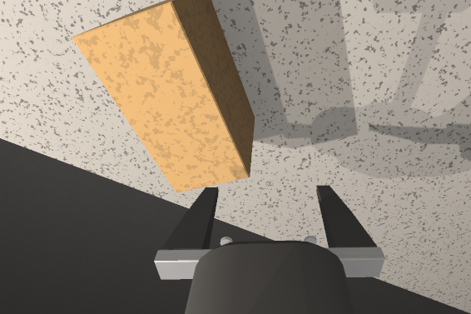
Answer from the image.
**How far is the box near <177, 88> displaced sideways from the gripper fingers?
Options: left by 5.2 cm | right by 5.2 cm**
left by 5.2 cm

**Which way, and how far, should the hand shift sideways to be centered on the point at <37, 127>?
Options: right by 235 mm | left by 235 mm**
left by 235 mm

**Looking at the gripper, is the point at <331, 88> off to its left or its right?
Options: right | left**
right

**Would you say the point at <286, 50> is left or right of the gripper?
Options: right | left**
right

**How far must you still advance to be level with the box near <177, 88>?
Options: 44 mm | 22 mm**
22 mm

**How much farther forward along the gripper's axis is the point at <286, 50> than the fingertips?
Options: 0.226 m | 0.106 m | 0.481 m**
0.106 m

